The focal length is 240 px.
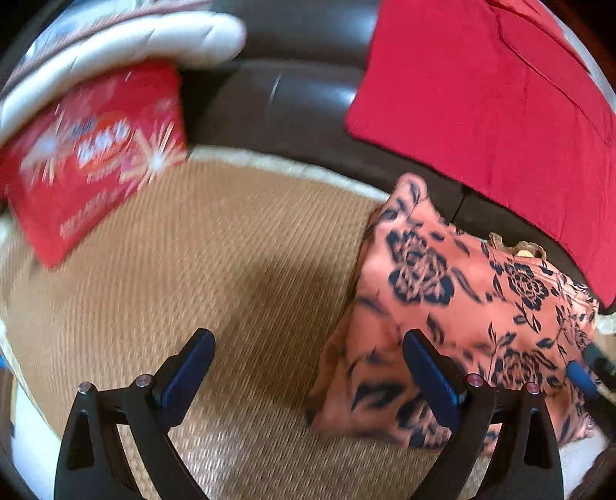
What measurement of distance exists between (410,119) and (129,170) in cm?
42.2

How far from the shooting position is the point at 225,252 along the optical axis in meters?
0.210

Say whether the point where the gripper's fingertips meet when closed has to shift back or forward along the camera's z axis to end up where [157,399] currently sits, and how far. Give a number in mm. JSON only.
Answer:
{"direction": "back", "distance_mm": 74}

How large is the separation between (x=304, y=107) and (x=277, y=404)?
380mm

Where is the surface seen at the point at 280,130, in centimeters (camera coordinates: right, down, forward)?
(-4.2, -21.2, 33.8)

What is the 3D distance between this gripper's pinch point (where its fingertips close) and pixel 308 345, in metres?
0.044

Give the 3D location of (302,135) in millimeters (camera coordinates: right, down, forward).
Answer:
(-6, -201, 335)

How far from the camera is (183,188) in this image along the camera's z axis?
28.0cm

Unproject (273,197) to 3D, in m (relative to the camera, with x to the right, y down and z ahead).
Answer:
(-0.039, -0.076, 0.272)

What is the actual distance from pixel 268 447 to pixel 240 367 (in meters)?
0.061

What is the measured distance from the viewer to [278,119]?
329 millimetres

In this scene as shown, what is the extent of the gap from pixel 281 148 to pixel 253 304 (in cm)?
28.0

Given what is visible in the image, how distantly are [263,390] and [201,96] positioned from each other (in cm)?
46.2

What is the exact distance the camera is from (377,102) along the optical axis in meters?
0.288

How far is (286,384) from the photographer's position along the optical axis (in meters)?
0.146

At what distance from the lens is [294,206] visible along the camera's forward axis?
0.263 metres

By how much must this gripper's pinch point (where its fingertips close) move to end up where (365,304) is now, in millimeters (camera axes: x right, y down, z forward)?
(42, -4, 33)

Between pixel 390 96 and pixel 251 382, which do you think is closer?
pixel 251 382

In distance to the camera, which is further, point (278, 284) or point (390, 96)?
point (390, 96)

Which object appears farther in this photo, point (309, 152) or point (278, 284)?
point (309, 152)

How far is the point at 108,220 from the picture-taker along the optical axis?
0.746 feet

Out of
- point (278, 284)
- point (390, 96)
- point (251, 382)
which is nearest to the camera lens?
point (251, 382)

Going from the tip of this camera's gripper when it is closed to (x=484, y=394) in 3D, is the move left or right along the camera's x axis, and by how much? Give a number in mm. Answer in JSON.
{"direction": "right", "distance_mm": 61}

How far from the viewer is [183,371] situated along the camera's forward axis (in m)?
0.073

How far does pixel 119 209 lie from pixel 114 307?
162mm

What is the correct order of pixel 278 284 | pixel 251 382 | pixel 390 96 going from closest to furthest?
pixel 251 382, pixel 278 284, pixel 390 96

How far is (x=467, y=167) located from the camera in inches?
11.49
